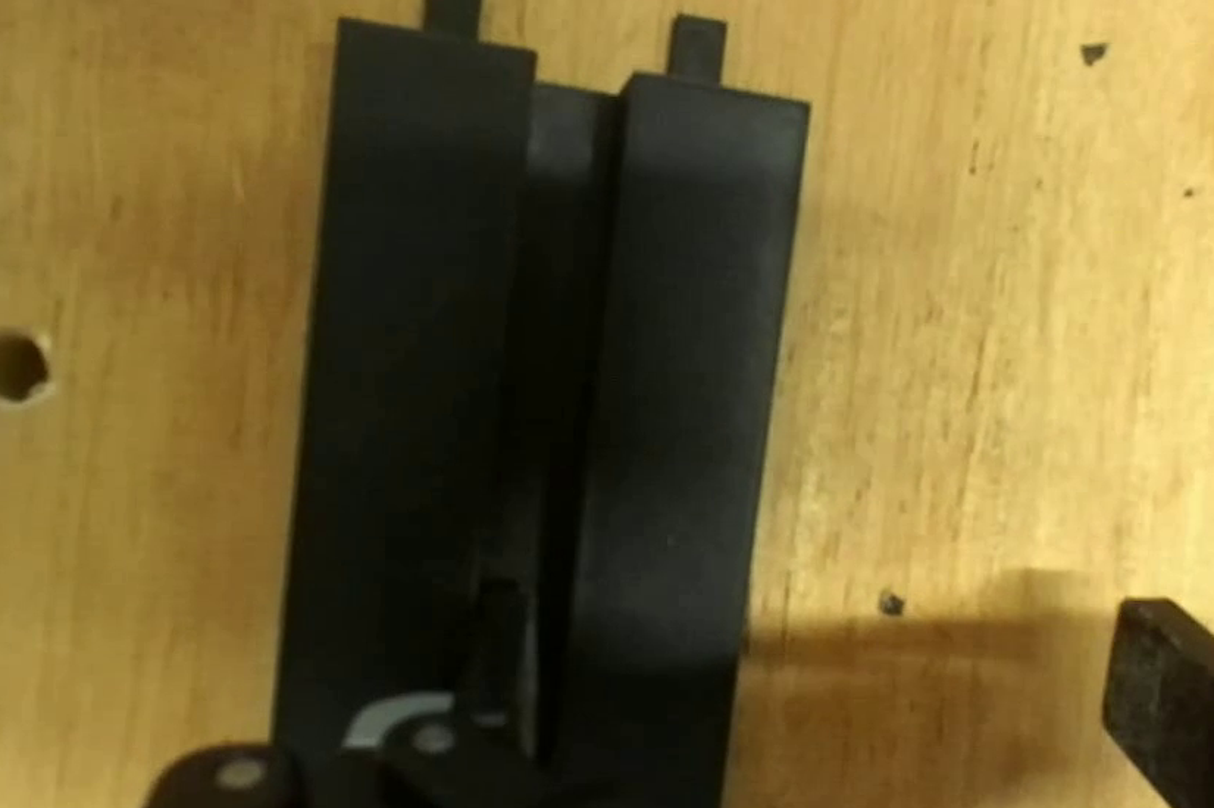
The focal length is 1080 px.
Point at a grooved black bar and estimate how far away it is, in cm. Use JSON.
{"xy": [709, 178], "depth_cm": 15.1}
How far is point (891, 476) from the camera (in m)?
0.171
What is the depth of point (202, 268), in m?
0.149
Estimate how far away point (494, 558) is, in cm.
15.5
